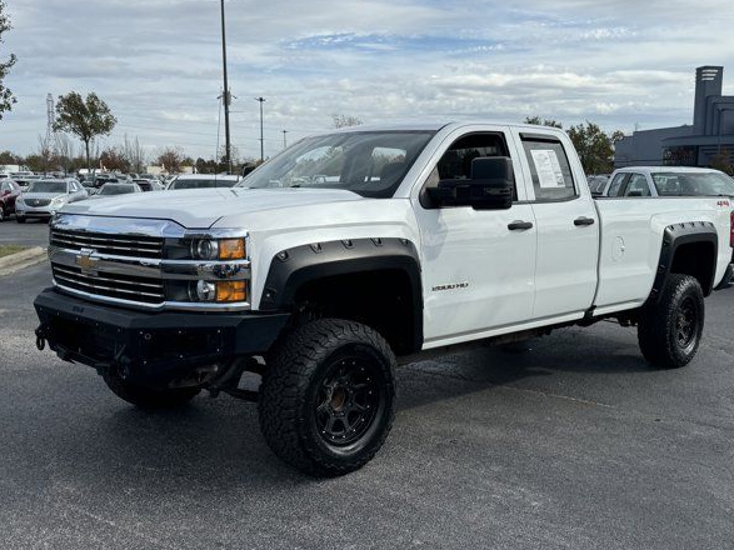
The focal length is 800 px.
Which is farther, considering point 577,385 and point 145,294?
point 577,385

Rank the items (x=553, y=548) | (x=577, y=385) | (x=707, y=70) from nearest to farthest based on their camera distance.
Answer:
(x=553, y=548) → (x=577, y=385) → (x=707, y=70)

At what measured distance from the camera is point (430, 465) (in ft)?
15.0

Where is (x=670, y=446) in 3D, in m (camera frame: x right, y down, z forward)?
(1.87, 1.06, 4.94)

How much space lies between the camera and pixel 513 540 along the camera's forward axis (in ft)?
11.9

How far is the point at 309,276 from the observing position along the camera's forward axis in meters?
4.13

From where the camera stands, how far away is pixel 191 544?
11.7ft

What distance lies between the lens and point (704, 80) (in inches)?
2454

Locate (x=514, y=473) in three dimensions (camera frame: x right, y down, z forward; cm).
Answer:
(82, 111, 446)

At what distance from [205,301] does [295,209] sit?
0.69 meters

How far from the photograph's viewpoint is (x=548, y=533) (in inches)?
146

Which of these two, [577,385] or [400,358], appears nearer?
[400,358]

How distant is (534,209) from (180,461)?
283cm

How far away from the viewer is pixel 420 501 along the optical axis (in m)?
4.05

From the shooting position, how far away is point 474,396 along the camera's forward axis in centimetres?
606

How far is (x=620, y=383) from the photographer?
6524 millimetres

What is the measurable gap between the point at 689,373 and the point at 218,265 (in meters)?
4.71

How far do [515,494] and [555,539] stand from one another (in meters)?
0.53

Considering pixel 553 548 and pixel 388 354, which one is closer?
pixel 553 548

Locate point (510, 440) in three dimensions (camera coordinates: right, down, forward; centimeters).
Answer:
(90, 104, 502)

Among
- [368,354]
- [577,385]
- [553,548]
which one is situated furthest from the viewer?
[577,385]

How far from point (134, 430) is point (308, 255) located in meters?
1.90

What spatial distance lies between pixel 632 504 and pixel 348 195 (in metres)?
2.25
